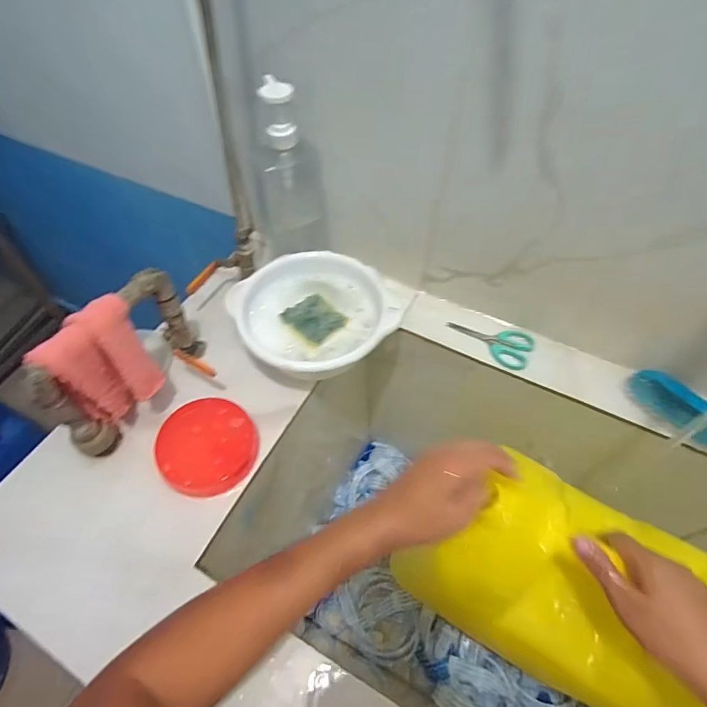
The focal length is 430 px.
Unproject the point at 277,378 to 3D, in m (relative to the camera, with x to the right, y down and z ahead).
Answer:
(-0.105, 0.035, 0.580)

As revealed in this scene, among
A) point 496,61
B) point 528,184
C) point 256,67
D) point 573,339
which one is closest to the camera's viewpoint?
point 496,61

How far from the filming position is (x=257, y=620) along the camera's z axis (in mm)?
304

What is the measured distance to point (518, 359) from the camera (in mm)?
613

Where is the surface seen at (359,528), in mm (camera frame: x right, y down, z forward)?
(4, 137, 330)

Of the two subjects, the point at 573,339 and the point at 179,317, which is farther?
the point at 573,339

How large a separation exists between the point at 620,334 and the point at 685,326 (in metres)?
0.068

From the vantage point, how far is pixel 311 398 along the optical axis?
59.9 centimetres

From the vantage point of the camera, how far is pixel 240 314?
0.565 m

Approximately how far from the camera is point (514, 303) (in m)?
0.651

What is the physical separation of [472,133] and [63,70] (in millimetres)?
994

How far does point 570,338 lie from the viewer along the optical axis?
0.615 meters

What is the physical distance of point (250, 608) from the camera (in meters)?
0.309

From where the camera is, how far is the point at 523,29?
39.0 centimetres

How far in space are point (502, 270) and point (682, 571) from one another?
375 millimetres

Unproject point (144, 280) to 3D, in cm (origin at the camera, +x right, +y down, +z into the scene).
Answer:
(-23.7, -8.2, 47.3)

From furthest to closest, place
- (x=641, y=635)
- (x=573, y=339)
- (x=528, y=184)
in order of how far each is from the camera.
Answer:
(x=573, y=339), (x=528, y=184), (x=641, y=635)

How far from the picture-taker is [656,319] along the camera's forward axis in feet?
1.764

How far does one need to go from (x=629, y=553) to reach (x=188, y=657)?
0.345m

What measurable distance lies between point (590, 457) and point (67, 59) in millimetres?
1333

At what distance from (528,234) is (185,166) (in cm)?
100.3

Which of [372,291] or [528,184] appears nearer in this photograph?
[528,184]
